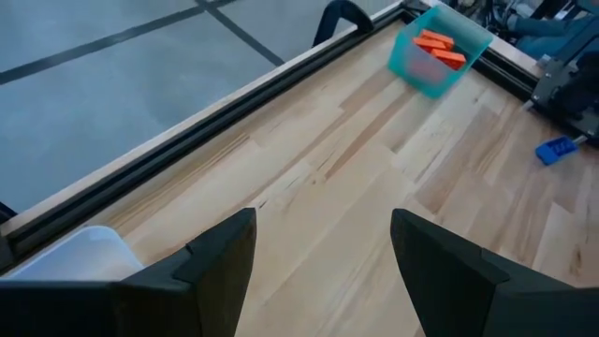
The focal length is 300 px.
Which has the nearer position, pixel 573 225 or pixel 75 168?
pixel 573 225

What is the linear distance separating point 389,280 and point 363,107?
10.30 inches

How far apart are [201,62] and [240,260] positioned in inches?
72.82

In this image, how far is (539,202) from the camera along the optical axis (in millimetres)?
448

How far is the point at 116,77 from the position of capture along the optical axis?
1.544m

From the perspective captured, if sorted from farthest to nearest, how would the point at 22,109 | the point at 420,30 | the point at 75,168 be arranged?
the point at 22,109 > the point at 75,168 > the point at 420,30

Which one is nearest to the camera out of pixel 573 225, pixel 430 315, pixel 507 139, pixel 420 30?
pixel 430 315

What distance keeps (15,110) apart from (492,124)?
5.889 feet

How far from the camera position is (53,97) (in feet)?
4.600

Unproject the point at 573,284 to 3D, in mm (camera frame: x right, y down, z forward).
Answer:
(347, 144, 384)

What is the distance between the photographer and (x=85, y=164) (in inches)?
49.90

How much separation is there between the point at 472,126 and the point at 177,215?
0.477 metres

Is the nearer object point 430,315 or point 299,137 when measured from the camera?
point 430,315

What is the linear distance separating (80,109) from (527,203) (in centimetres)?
170.2

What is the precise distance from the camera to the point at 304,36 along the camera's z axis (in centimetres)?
206.1

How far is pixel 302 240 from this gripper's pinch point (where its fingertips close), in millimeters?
235

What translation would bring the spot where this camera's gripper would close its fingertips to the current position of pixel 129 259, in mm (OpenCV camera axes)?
(-165, 61, 161)

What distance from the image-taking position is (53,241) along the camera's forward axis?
10.95 inches

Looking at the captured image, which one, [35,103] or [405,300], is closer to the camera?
[405,300]

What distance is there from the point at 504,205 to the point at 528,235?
0.156 ft

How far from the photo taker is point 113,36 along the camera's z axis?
168.9 centimetres

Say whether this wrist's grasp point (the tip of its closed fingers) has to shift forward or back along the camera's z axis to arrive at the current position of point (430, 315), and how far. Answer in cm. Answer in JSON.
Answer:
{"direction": "back", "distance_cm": 2.7}

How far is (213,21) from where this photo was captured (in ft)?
6.389

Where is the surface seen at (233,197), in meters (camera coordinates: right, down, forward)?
(-0.078, 0.029, 0.346)

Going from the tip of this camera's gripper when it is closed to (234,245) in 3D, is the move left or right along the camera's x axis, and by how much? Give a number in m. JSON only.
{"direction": "left", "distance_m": 0.027}

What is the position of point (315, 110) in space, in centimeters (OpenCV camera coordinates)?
(2.1, -8.9, 44.8)

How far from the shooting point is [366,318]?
0.307 m
